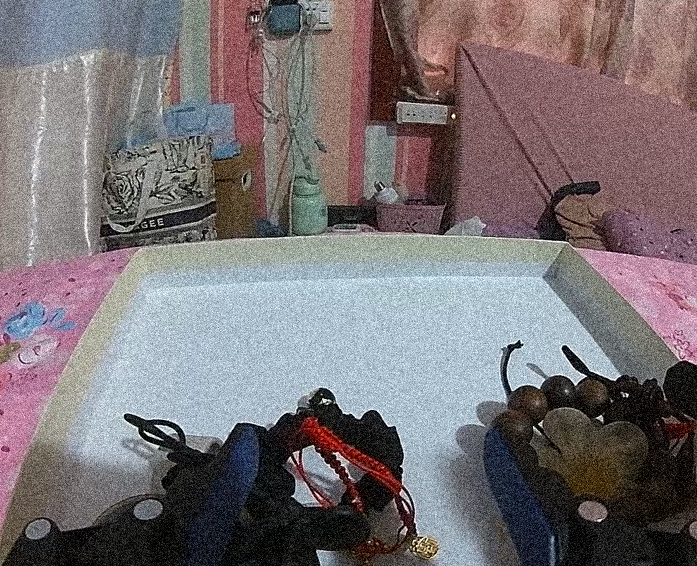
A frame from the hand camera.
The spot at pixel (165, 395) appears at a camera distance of 194 mm.
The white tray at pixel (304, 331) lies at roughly 243 mm from the camera.
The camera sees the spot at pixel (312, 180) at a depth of 1096 mm.
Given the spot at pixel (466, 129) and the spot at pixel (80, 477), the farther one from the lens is the spot at pixel (466, 129).
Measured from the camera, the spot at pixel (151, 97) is 975 mm away.
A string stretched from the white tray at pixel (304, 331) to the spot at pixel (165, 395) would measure 90 mm.
